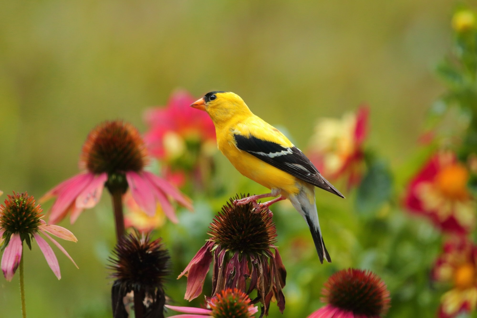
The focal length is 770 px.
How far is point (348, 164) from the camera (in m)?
0.63
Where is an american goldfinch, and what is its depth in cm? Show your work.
Pixel: (266, 159)
Edge pixels: (208, 93), (329, 262)
Span in pixels = √((329 - 208)² + (262 - 93)²) = 208 px
Actual span ≈ 11.9 cm
Depth = focal length · actual span / span in pixels = 770 · 11.9 / 208 = 44.1 cm
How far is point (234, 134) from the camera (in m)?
0.45
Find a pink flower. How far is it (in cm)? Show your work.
Pixel: (114, 174)
Edge pixels: (41, 199), (184, 195)
Span in pixels = √((184 - 41)² + (199 - 195)²) = 143 px
Actual span ≈ 8.9 cm
Depth = focal length · actual span / span in pixels = 770 · 8.9 / 143 = 47.9 cm
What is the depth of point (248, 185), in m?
0.59
